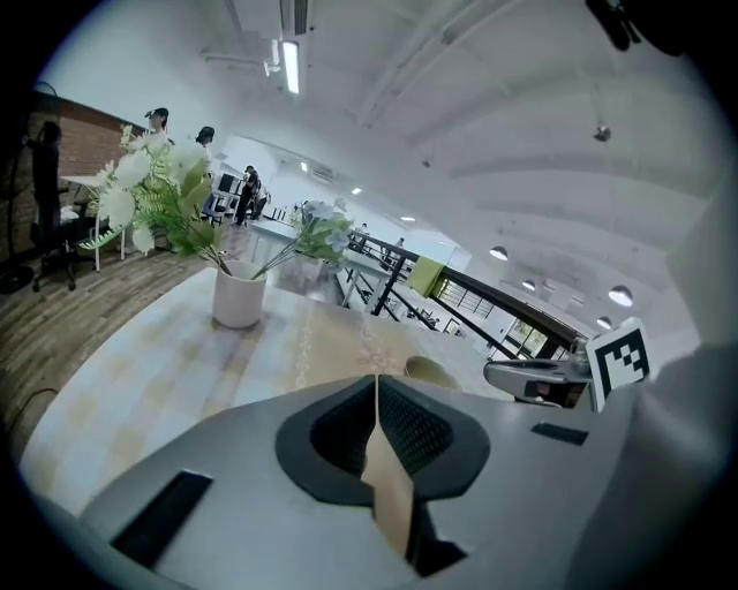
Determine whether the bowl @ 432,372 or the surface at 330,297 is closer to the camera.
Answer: Closer: the bowl @ 432,372
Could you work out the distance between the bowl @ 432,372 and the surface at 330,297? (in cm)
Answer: About 212.0 cm, straight-line.
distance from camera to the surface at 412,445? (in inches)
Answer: 2.7 in, roughly.
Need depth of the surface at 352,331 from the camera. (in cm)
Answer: 40.9 cm.
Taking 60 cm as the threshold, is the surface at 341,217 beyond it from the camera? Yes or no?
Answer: no
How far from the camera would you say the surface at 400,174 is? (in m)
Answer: About 3.229 m from the camera.
